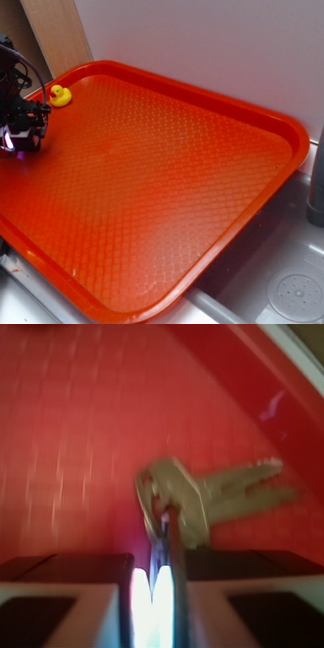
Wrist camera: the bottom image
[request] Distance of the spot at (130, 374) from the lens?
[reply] 8.8 centimetres
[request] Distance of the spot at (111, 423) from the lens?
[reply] 8.3 centimetres
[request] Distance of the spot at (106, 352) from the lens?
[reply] 8.7 centimetres
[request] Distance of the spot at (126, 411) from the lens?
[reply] 8.6 centimetres
